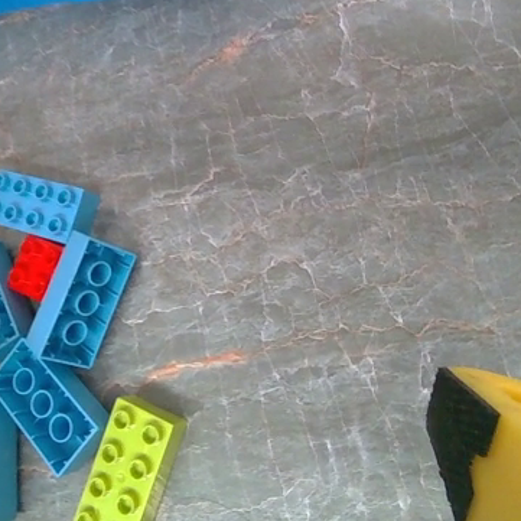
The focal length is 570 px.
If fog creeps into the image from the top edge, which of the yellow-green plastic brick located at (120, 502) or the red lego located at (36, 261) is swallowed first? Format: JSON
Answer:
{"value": "the red lego"}
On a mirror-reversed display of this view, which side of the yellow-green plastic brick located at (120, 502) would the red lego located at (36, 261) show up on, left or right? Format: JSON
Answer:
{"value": "right"}
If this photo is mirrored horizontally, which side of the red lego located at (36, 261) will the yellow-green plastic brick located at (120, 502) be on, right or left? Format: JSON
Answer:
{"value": "left"}
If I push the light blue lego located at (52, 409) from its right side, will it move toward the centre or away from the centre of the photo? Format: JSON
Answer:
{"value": "away from the centre"}
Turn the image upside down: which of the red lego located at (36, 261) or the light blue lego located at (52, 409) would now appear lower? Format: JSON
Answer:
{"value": "the red lego"}
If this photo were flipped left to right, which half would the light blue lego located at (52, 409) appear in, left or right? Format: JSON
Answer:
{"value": "right"}
